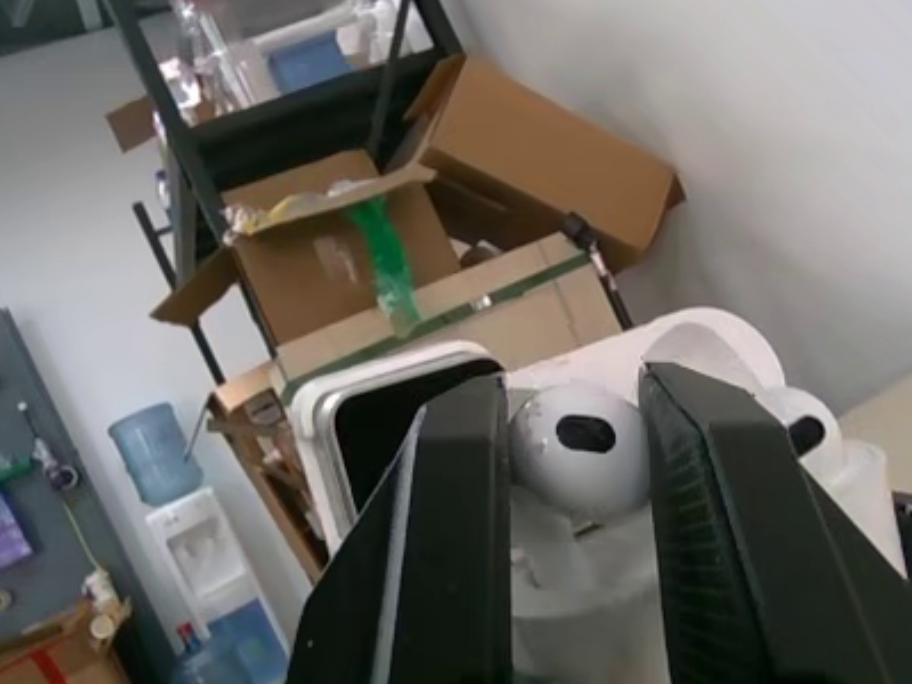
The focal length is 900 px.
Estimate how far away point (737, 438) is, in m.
0.077
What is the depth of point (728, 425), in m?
0.079
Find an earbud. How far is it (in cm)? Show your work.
Location: (573, 432)
Edge pixels: (580, 384), (580, 518)
Apparent size = 518 - 384 = 134 px
Real size ≈ 1.4 cm
Distance from the camera = focal length × real size / apparent size = 900 × 1.4 / 134 = 9.4 cm
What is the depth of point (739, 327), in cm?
14.2
